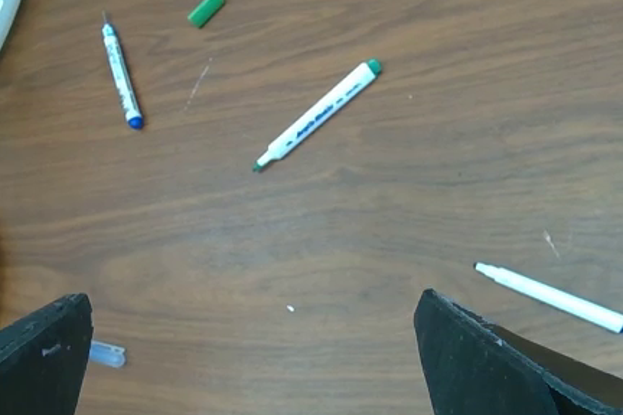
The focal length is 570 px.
Relative to the jaws, the side-to-side position of the white pen located at (583, 309) is 17.7 centimeters to the right.
Counting only the direction the gripper points, the white pen located at (583, 309) is ahead of the jaw tips by 8.3 centimeters.
